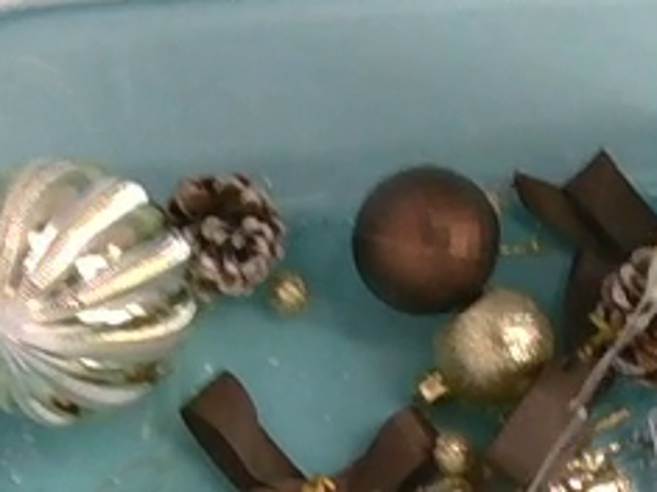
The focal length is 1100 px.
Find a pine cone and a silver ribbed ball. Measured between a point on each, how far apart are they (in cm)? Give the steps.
Pine cone: pixel (230, 219), depth: about 34.3 cm
Silver ribbed ball: pixel (62, 306), depth: about 29.1 cm
Offset in the image plane: about 4.8 cm
Depth offset = 34.3 - 29.1 = 5.2 cm
Straight-line distance = sqrt(offset in the image plane^2 + depth offset^2) = sqrt(4.8^2 + 5.2^2) = 7.1 cm
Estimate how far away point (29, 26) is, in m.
0.300
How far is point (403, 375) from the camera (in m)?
0.368
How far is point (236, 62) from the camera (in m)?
0.323
